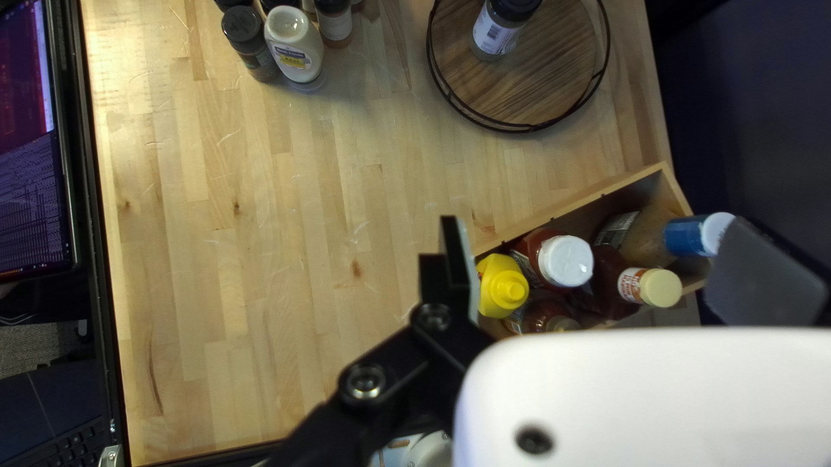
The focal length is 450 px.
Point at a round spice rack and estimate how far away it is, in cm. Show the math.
Location: (515, 94)
Endpoints: (429, 66), (607, 66)
Span in pixels = 607 − 429 = 178 px
Actual span ≈ 24.4 cm
Depth = focal length × actual span / span in pixels = 450 × 24.4 / 178 = 61.7 cm
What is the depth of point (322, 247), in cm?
59.3
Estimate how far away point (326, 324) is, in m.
0.588
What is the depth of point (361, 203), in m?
0.601
